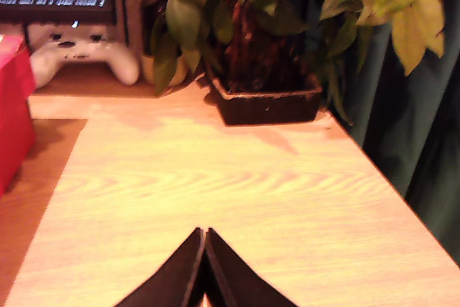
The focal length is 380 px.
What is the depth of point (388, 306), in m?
0.261
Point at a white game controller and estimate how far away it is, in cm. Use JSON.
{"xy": [61, 52], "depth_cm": 54.7}
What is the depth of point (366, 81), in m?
0.590
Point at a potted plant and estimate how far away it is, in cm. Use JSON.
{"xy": [240, 19], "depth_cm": 45.7}
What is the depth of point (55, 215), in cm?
32.9
